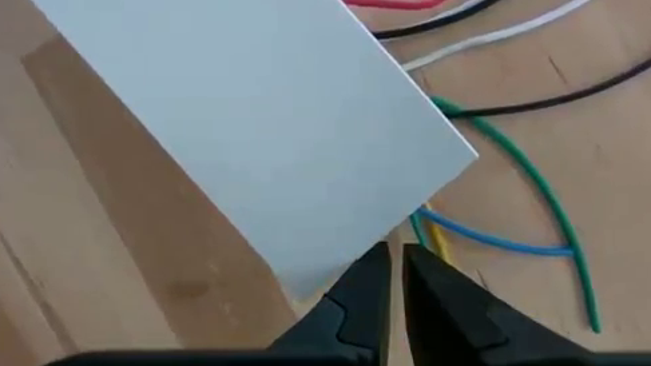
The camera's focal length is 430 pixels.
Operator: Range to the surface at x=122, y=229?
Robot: About 6.3 inches
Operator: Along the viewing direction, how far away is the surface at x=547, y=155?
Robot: About 5.1 inches
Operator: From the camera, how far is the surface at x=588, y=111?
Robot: About 5.0 inches
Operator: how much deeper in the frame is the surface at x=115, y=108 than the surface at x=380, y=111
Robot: About 2.2 inches
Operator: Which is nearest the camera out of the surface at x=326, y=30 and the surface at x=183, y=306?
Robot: The surface at x=326, y=30
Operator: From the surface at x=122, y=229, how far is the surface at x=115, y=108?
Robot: About 1.7 inches
